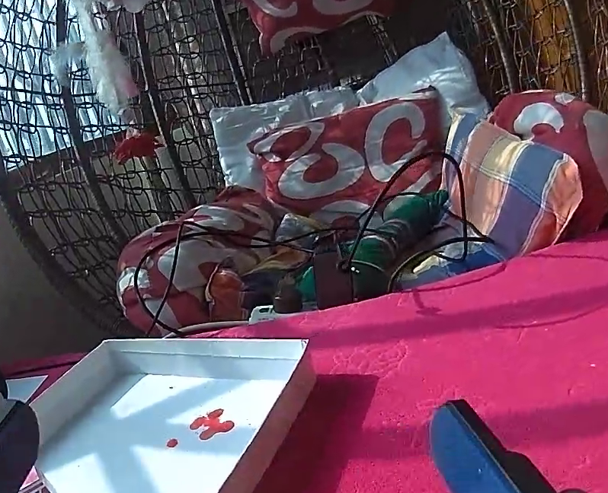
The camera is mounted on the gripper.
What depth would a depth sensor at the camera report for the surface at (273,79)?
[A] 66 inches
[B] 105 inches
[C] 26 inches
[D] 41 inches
D
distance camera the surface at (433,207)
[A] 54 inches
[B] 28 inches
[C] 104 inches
B
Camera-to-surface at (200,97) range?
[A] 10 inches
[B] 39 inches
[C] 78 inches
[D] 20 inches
B
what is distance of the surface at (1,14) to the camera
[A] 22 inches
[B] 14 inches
A
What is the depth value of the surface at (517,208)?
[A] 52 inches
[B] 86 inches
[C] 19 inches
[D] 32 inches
C
